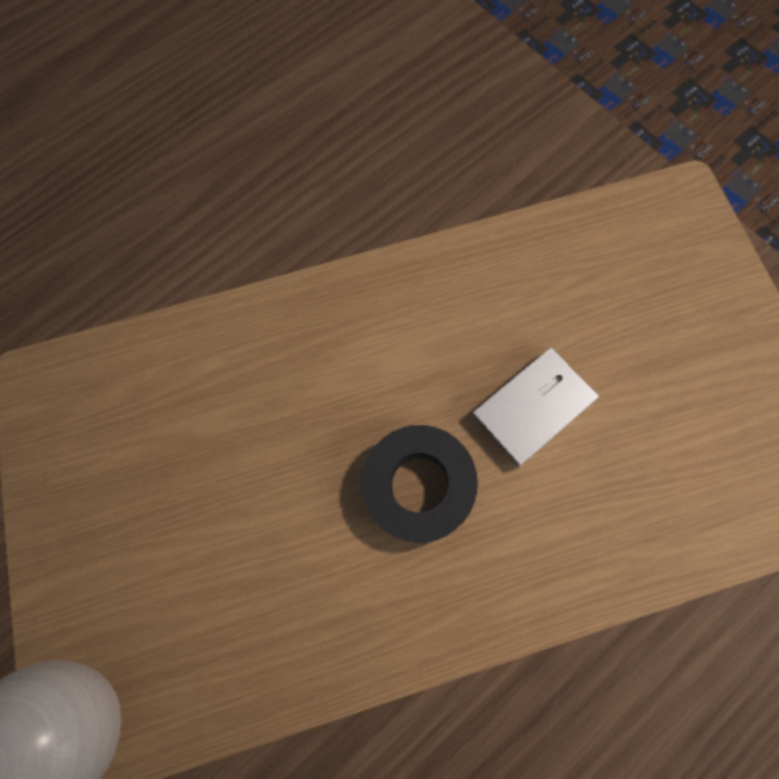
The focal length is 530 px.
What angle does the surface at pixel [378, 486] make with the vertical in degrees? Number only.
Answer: 90
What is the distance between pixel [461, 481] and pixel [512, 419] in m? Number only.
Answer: 0.047
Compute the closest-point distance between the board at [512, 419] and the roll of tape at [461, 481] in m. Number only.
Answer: 0.018
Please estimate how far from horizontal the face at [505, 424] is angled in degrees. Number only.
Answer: 0
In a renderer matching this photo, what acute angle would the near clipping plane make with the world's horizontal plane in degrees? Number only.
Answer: 17
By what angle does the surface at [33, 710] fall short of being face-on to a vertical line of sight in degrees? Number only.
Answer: 43
